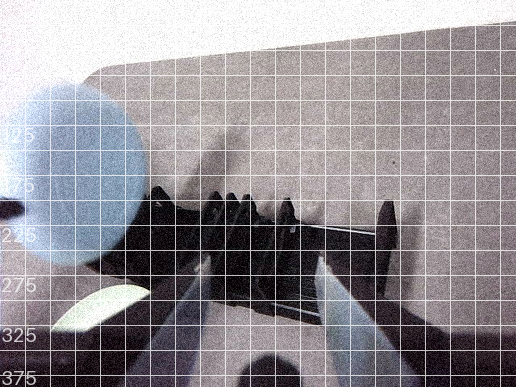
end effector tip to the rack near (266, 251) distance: 23.6 cm.
